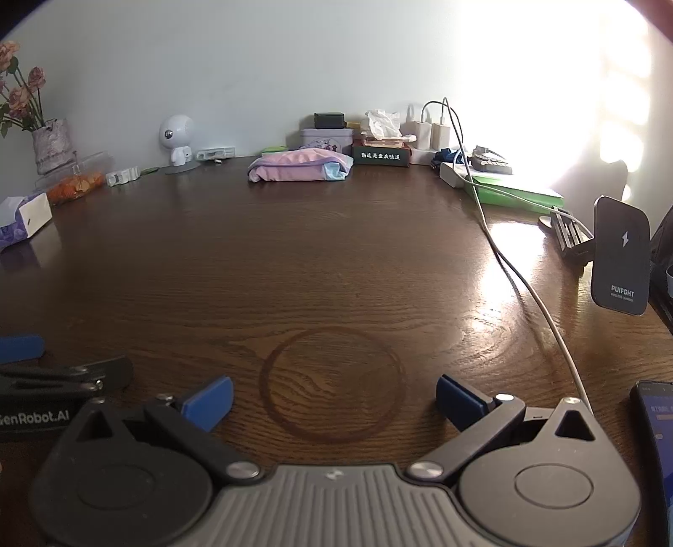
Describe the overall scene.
A dark brown wooden table stands against a pale wall, with bright light falling on the right side. Flowers in a vase, a white figurine, a folded pastel cloth, boxes and tissues sit along the far and left sides, while cables and a phone are on the right. The middle of the table is mostly clear, and gripper parts show along the bottom.
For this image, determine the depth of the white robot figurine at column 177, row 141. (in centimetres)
53.7 cm
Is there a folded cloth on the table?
Yes, there is a folded cloth on the table.
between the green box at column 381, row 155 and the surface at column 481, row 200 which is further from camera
The green box at column 381, row 155
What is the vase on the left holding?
Pink flowers
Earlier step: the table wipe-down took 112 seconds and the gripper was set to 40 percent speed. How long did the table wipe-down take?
The table wipe-down took 112 seconds.
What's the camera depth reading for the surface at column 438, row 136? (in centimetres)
52.8 cm
